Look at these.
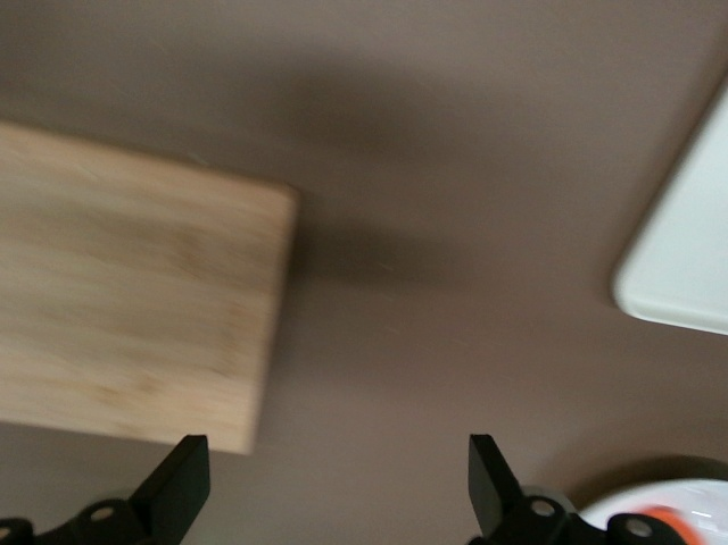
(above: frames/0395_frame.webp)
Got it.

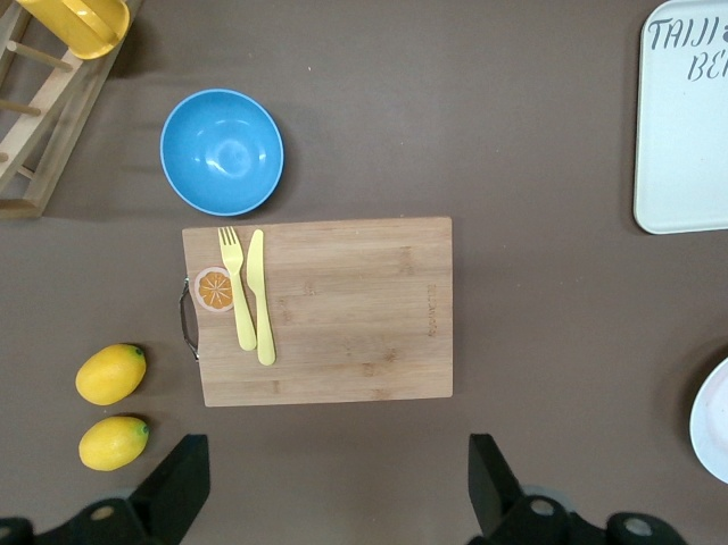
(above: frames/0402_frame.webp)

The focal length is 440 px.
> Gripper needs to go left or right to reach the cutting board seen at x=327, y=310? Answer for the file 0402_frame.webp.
Left
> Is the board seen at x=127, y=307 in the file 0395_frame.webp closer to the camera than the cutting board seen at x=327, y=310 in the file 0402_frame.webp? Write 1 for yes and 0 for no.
1
